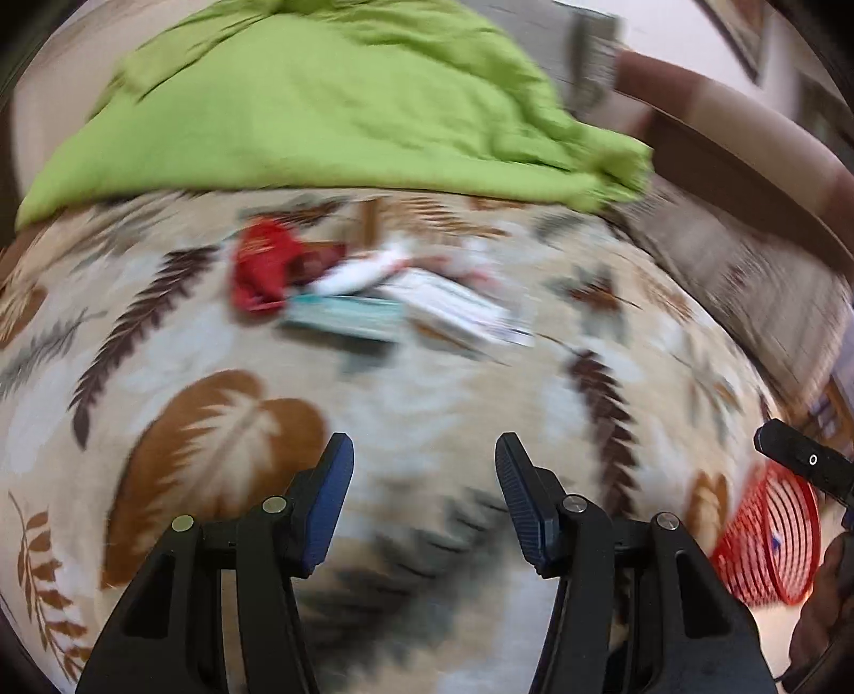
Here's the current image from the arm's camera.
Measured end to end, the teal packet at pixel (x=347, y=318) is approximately 7.7 cm.
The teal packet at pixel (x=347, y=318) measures 2.6 cm across.
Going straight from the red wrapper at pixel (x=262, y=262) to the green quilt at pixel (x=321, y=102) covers 37.4 cm.
